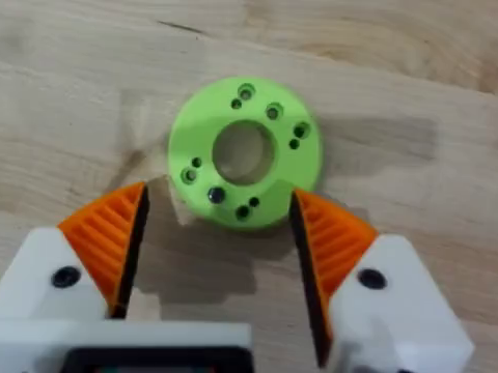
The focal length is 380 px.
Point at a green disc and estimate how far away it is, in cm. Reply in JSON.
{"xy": [242, 98], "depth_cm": 21.9}
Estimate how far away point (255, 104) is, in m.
0.213
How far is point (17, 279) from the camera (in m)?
0.136
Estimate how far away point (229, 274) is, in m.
0.237
